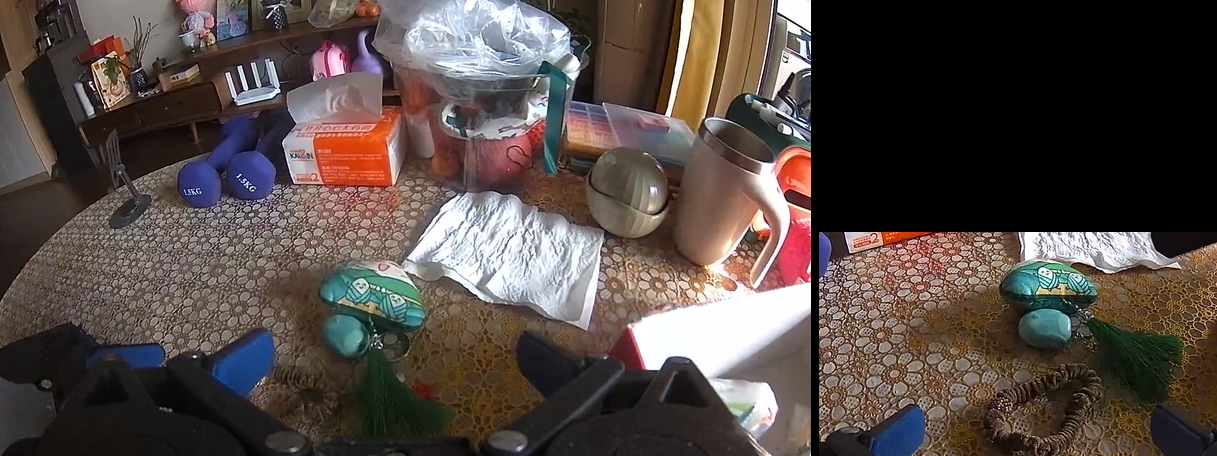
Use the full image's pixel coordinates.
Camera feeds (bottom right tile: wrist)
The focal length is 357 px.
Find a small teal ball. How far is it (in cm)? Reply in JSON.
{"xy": [1044, 329], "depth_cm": 25.2}
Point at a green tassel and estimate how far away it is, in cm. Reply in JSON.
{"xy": [1137, 354], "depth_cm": 23.8}
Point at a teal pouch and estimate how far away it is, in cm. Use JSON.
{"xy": [1047, 286], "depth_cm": 25.8}
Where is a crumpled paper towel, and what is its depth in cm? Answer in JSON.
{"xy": [1089, 239], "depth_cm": 39.2}
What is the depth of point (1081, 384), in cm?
23.1
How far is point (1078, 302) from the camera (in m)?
0.276
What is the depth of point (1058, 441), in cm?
19.2
